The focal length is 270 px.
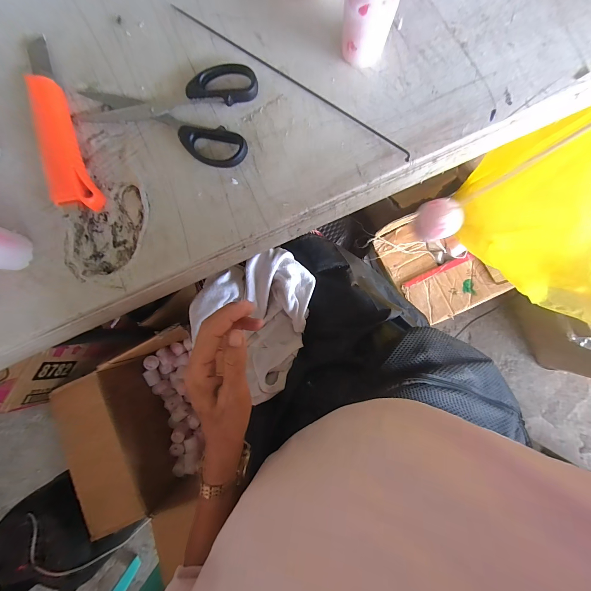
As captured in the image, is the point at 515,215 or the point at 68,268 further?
the point at 515,215

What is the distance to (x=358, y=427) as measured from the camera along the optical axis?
25.0cm

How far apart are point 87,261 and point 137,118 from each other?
0.454ft

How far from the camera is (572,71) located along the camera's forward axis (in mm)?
223

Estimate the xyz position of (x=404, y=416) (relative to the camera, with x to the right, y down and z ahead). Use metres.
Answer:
(0.099, 0.110, 0.245)

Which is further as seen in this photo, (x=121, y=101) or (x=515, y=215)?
(x=515, y=215)

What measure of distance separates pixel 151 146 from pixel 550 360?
1107 millimetres

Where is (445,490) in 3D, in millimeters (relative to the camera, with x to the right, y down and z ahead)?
(101, 131, 182)

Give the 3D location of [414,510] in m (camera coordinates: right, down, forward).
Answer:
(0.078, 0.142, 0.178)

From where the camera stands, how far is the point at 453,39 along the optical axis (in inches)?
9.02

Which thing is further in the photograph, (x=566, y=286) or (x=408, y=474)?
(x=566, y=286)

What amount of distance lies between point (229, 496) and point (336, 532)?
0.428ft

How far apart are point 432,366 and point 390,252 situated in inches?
19.15

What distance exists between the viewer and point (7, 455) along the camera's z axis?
3.789 feet

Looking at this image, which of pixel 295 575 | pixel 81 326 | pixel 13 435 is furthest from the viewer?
pixel 13 435

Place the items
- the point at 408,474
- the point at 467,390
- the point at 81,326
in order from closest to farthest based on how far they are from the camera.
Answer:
the point at 408,474
the point at 81,326
the point at 467,390

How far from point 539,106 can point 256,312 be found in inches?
14.20

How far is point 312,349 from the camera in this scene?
1.225 ft

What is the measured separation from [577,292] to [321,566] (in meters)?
0.406

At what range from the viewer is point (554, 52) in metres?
0.224

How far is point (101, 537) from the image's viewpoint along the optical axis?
2.068 ft

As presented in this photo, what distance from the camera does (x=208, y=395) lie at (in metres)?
0.229

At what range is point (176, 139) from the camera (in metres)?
0.237
